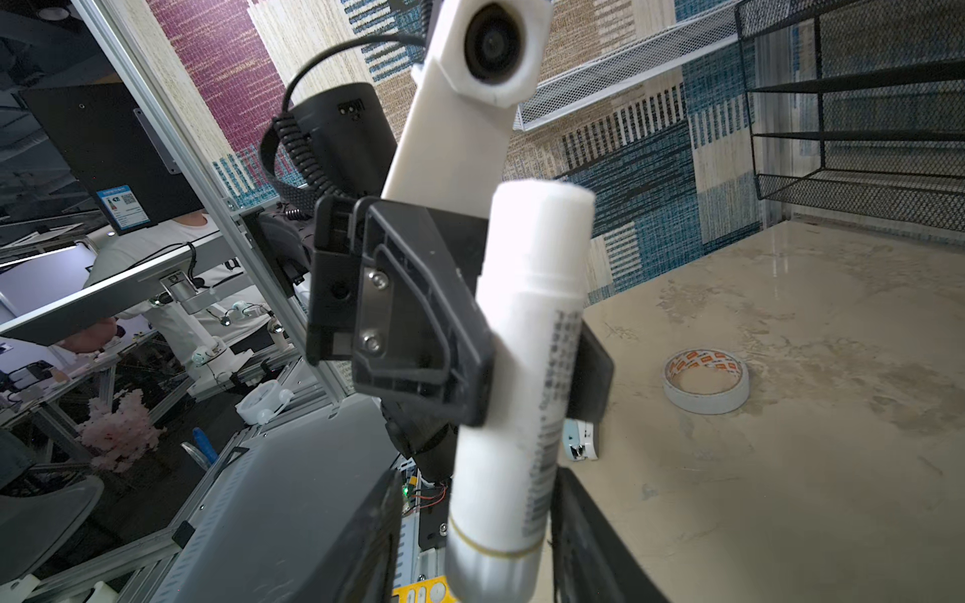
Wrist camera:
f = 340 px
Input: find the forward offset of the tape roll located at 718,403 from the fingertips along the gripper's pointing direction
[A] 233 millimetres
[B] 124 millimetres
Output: [A] 233 millimetres
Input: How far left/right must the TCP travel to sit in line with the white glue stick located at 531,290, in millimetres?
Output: Right 12 millimetres
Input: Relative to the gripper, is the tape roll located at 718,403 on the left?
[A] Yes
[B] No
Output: [B] No
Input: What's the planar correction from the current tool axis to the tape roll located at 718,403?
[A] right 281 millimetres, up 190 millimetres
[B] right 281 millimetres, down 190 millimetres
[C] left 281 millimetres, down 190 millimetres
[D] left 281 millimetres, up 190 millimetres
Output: [B] right 281 millimetres, down 190 millimetres
